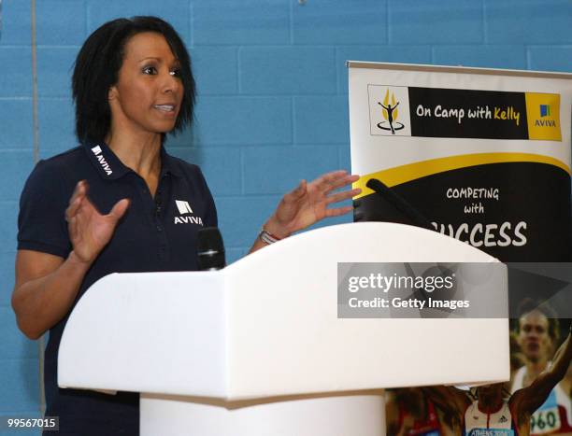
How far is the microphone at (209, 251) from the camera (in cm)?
220.3
